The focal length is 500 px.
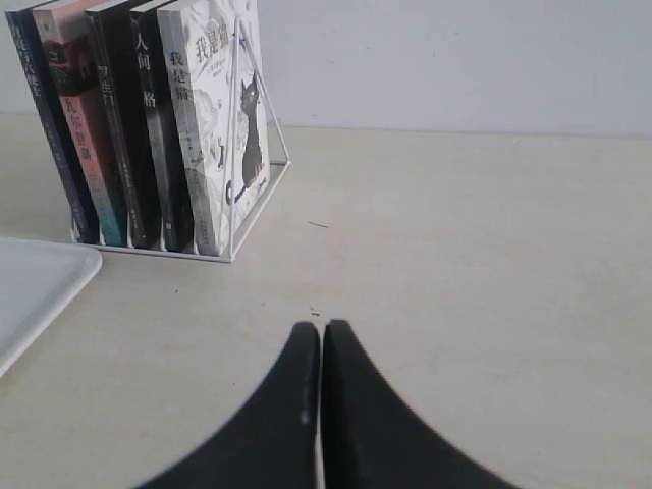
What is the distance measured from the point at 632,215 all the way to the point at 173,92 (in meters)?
0.428

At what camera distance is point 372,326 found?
375 millimetres

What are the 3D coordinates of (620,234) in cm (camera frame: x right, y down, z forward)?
(26.8, 1.0, 45.9)

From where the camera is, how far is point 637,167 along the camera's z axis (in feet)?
1.846

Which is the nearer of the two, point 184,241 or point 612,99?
point 184,241

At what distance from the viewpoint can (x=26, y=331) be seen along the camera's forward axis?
37.9 centimetres

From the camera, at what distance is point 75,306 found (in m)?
0.408

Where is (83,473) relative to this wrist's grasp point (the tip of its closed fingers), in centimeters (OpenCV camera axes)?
(-13.7, 11.0, 16.9)

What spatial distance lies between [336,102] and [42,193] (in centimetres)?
36.9

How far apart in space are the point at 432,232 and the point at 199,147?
226 millimetres

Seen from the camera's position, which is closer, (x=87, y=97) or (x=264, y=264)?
(x=87, y=97)

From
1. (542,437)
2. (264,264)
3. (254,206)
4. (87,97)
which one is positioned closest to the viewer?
(542,437)

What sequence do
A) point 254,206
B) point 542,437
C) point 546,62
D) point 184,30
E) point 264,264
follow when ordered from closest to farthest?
1. point 542,437
2. point 184,30
3. point 264,264
4. point 254,206
5. point 546,62

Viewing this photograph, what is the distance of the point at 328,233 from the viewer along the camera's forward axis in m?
0.479

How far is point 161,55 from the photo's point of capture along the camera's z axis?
0.362 m

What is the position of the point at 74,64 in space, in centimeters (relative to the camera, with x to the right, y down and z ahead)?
(-18.6, -11.9, 37.8)

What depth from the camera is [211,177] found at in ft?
1.356

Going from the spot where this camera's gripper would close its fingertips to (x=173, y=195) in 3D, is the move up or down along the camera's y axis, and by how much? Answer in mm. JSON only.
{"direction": "up", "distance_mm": 56}

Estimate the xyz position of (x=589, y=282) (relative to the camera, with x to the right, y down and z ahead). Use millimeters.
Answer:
(213, 48, 407)

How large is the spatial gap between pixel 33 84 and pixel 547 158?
0.524 metres

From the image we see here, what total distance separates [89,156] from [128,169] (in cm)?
3.5

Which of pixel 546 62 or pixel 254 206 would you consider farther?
pixel 546 62

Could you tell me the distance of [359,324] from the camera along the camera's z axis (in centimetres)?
37.8

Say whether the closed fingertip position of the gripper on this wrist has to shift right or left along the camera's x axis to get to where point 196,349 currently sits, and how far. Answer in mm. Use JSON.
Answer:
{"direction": "left", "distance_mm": 92}

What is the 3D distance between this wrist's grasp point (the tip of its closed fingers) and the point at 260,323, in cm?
27.1

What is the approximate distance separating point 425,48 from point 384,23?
0.186 feet

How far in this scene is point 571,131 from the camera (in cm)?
62.6
